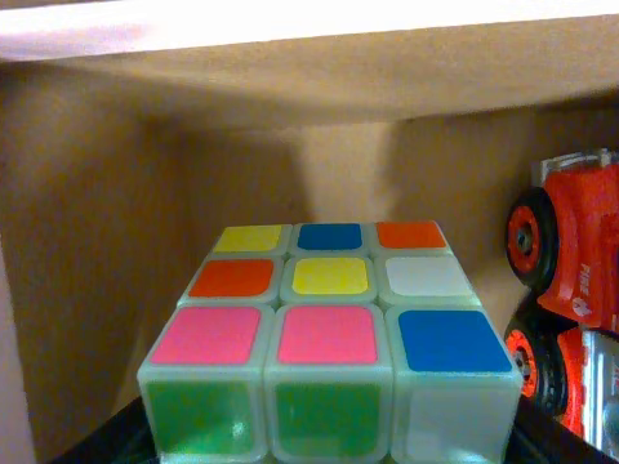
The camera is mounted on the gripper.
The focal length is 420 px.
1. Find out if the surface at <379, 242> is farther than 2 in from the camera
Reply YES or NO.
YES
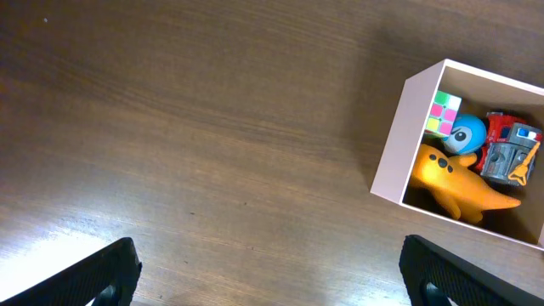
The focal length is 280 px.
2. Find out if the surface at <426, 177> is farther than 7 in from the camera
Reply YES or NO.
YES
